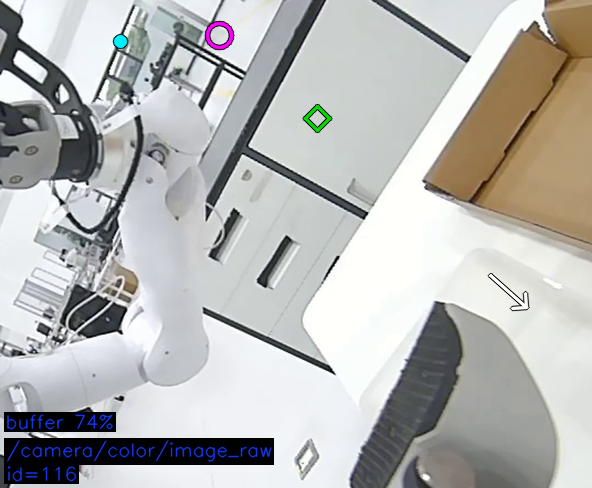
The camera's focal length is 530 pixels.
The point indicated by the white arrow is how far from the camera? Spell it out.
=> fifty-nine centimetres
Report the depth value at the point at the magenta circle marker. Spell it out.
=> five hundred seventy-eight centimetres
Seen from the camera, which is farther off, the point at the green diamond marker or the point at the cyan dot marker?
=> the point at the cyan dot marker
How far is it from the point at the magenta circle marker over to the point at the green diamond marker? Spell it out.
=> five hundred nine centimetres
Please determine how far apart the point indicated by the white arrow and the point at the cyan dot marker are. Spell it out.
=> five hundred eighty-one centimetres
